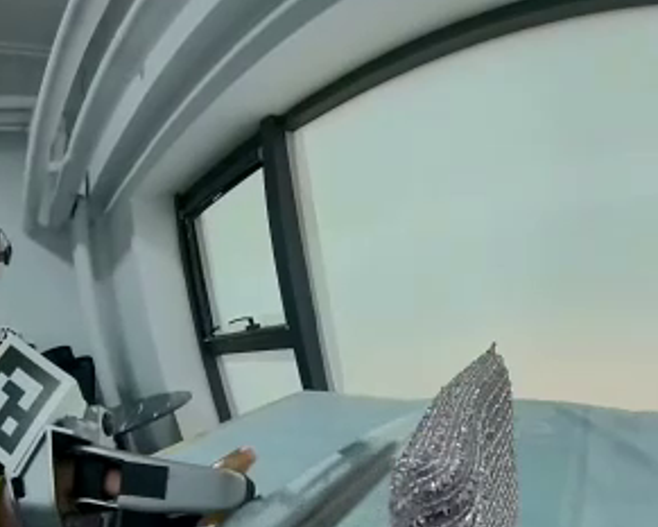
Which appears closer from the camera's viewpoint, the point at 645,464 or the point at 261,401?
the point at 645,464

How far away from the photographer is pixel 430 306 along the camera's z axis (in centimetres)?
109.5

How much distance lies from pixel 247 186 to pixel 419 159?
914mm

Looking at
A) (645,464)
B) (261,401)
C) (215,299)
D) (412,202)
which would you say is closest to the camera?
(645,464)

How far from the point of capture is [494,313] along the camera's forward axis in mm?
935

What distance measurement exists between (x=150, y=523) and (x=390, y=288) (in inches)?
42.66

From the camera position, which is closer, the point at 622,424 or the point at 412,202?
the point at 622,424

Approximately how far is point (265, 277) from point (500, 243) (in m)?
1.114

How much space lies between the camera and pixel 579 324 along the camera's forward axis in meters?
0.750

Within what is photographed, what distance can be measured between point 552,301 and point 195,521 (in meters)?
0.941

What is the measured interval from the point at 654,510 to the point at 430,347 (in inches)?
36.25

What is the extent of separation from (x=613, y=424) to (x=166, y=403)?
5.710 ft

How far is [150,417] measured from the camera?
133.4cm

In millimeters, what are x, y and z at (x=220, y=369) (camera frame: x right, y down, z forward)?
(-687, 611, 2106)

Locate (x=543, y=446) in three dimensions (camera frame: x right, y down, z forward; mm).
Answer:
(302, 254, 374)

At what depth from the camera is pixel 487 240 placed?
960 mm

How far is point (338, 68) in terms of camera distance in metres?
1.258

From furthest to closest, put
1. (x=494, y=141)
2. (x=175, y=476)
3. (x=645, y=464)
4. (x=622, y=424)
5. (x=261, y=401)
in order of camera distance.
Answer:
(x=261, y=401), (x=494, y=141), (x=622, y=424), (x=645, y=464), (x=175, y=476)

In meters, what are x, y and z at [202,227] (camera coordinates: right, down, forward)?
(-0.731, -0.225, 2.128)

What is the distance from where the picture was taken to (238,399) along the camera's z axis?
1.999 metres

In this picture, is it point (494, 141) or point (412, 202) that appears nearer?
point (494, 141)

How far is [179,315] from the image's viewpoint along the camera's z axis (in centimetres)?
208.0

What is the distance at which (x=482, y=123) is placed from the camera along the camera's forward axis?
3.219ft
